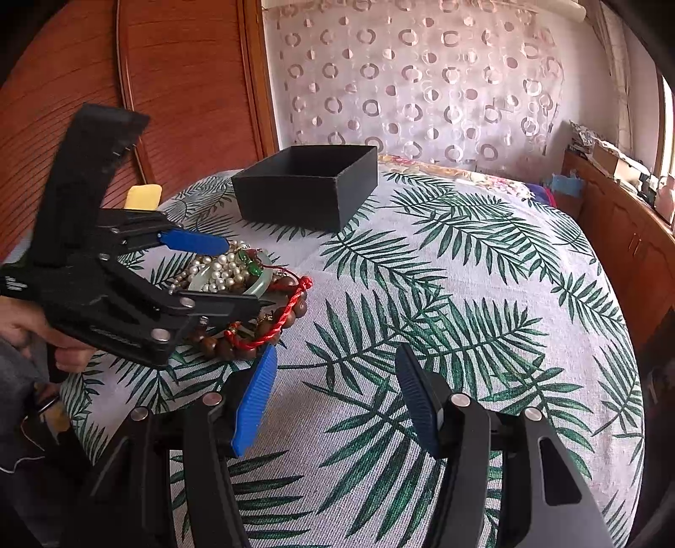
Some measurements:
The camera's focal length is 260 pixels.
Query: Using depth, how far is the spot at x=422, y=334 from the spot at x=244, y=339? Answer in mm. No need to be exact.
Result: Approximately 109 mm.
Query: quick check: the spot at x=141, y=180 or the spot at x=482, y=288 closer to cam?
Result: The spot at x=482, y=288.
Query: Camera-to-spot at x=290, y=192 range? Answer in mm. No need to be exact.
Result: Approximately 236 mm.
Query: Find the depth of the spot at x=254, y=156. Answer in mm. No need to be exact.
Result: Approximately 1271 mm.
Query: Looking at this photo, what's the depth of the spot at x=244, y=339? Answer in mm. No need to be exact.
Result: Approximately 148 mm.
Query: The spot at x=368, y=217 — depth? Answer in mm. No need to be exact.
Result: Approximately 268 mm.
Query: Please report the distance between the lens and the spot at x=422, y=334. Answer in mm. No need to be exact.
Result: Approximately 154 mm.
